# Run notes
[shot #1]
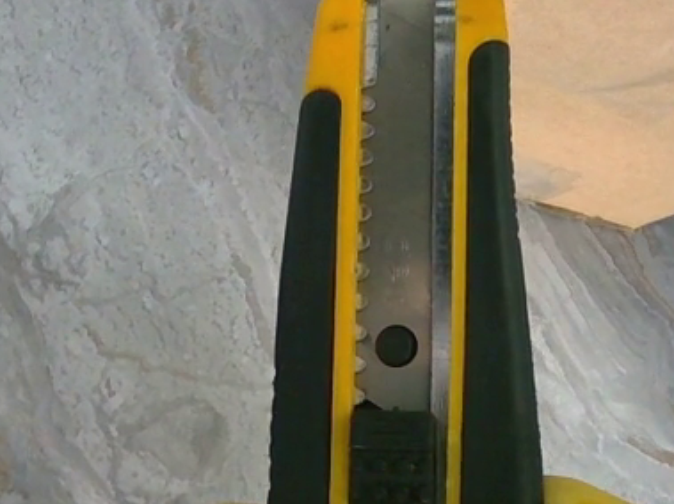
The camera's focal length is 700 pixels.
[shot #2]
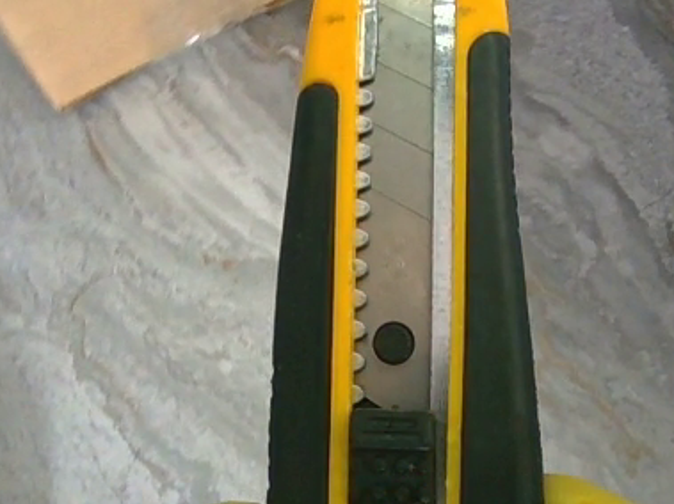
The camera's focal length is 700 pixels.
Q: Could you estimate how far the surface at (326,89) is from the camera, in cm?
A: 9.3 centimetres
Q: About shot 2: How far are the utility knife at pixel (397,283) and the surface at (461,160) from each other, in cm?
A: 1.7 centimetres
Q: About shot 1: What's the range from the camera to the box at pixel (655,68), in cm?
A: 14.9 centimetres
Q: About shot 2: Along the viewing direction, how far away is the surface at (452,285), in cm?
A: 8.3 centimetres
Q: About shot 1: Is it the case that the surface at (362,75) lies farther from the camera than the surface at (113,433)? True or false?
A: False
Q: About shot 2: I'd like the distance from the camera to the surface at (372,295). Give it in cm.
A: 8.8 centimetres
